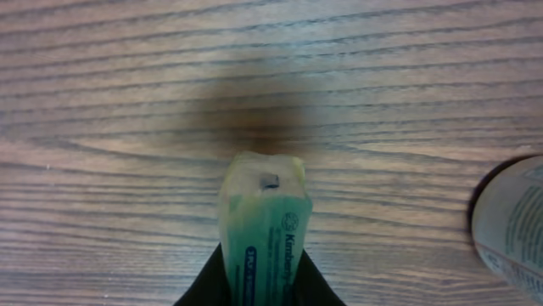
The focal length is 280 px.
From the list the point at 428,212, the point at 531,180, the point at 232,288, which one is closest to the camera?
the point at 232,288

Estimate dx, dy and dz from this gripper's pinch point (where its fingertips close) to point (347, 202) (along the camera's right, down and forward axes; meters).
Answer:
(0.040, -0.009, 0.045)

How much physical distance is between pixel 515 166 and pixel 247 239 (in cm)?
14.3

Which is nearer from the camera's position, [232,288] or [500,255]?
[232,288]

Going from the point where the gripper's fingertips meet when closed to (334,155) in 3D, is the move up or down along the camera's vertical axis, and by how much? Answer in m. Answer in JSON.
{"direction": "up", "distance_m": 0.033}

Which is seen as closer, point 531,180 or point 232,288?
point 232,288

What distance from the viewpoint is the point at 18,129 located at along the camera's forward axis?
0.134 metres

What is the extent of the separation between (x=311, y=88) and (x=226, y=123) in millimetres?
44

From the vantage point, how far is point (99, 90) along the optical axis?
0.131 m

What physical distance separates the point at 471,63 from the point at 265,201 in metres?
0.126

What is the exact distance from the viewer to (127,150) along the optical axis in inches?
5.33

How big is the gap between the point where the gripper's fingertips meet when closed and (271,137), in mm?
57

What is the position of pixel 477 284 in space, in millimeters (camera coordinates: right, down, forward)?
(112, 72, 147)

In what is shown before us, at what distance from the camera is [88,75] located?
0.425 ft

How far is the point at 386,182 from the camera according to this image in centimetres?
13.8

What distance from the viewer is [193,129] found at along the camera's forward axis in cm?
13.4

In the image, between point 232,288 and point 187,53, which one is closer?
point 232,288

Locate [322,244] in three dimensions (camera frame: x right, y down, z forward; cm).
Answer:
(2.8, 4.8, 14.4)

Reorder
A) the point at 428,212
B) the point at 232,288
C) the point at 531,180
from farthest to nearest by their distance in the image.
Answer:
the point at 428,212 → the point at 531,180 → the point at 232,288

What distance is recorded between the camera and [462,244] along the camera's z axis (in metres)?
0.143

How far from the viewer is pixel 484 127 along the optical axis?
0.133m

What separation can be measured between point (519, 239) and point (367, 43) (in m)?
0.104

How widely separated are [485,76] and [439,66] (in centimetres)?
2.3

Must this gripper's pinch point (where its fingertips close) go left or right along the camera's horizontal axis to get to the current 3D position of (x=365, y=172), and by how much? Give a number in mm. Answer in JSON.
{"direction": "right", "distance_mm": 48}

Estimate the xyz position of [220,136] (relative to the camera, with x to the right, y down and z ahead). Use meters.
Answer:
(-0.024, -0.007, 0.134)

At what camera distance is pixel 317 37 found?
12.6 cm

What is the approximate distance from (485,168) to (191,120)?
0.486 feet
